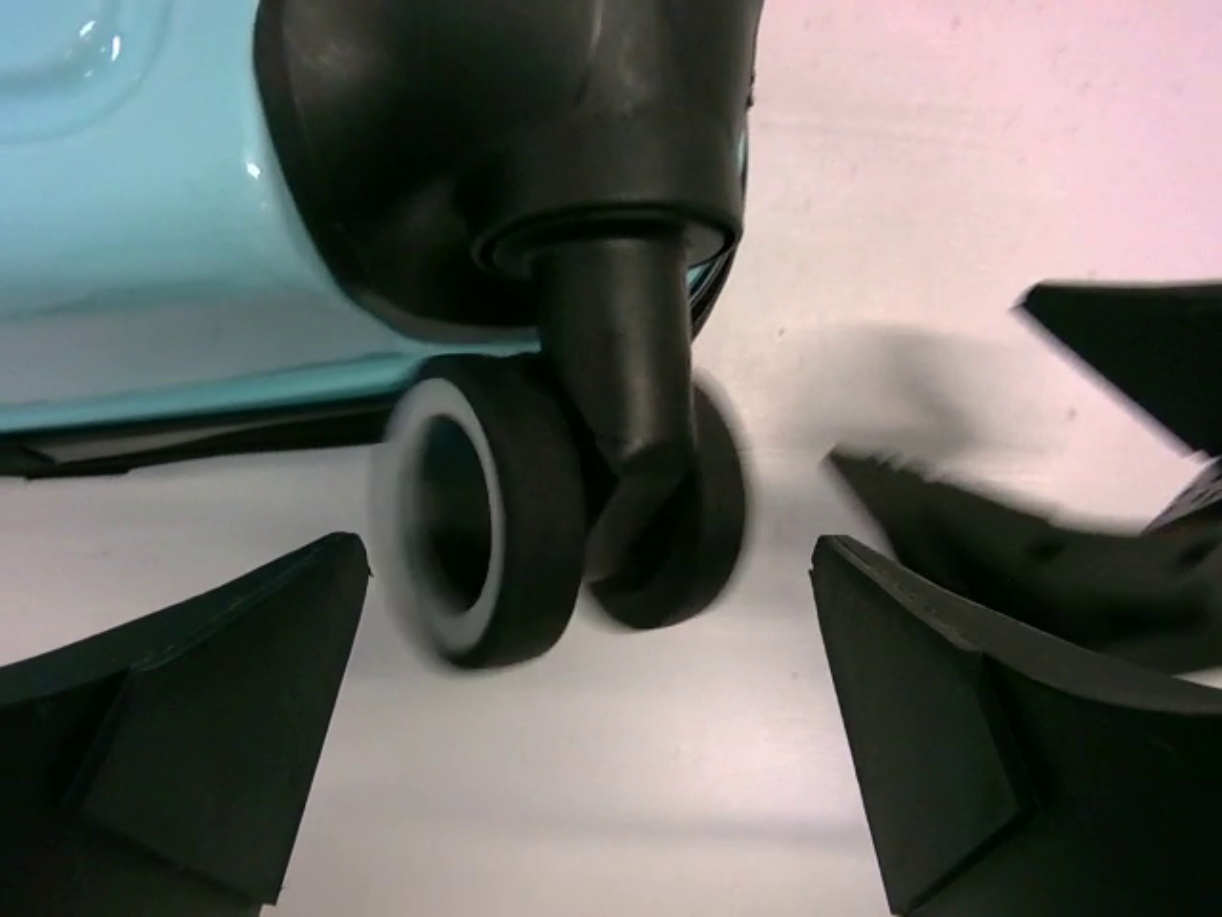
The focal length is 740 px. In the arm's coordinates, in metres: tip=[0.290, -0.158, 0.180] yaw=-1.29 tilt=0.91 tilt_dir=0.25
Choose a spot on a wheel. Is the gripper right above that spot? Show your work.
Wheel: at (684, 558)
Going straight down, the gripper lands at: (581, 516)
Error right in the picture ≈ 0.022 m
Error up in the picture ≈ -0.001 m
Picture right, in the arm's axes = (cos(yaw), sin(yaw)) = (cos(-1.29), sin(-1.29)) = (0.277, -0.961)
Picture up, in the arm's axes = (-sin(yaw), cos(yaw)) = (0.961, 0.277)
Move = error right · picture right + error up · picture up = 0.022 · (0.277, -0.961) + (-0.001) · (0.961, 0.277) = (0.005, -0.021) m
Target = tip + move = (0.290, -0.158) + (0.005, -0.021) = (0.295, -0.179) m
Length of the move = √(0.005² + (-0.021)²) = 0.022 m
Lined up (within 0.02 m)? 0.022 ≥ 0.02, so no
